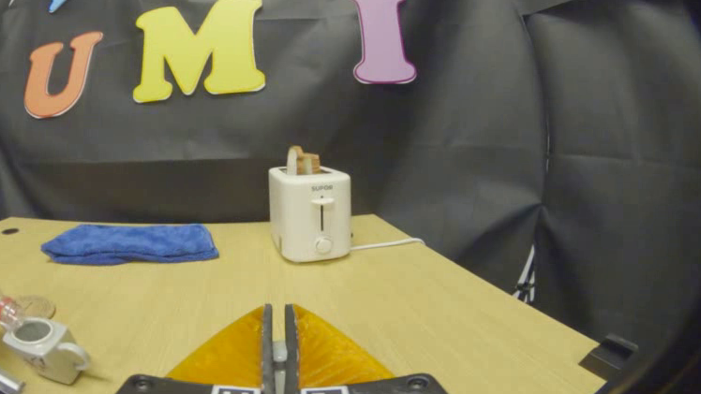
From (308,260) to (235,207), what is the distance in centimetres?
29.7

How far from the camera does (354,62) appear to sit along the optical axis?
0.63 meters

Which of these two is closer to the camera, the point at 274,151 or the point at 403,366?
the point at 403,366

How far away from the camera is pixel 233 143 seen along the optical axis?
654 mm

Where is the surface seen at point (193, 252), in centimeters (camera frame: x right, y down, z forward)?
(-28.0, 12.1, 48.6)

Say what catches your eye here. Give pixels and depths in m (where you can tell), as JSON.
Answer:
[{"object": "teapot", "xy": [45, 348]}, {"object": "black bracket", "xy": [606, 353]}, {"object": "white toaster", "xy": [311, 213], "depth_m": 0.485}, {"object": "folded blue cloth", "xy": [130, 243], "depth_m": 0.443}, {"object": "wooden table", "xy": [429, 317], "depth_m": 0.344}]

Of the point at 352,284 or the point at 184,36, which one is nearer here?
the point at 352,284

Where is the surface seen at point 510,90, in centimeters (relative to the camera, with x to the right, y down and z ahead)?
(41.6, -28.0, 63.0)

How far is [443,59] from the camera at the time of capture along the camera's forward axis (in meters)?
0.63

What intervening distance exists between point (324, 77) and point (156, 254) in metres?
0.56

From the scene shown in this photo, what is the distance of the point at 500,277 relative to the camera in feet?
2.41

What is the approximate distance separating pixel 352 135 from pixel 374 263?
345mm

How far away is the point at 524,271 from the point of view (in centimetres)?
73.0

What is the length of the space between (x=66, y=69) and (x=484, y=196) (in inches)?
48.42

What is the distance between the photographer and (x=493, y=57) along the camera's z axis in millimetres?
614

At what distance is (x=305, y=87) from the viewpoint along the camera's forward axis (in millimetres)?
643

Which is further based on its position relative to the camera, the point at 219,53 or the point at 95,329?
the point at 219,53

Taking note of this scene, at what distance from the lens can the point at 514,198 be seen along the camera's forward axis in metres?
0.68
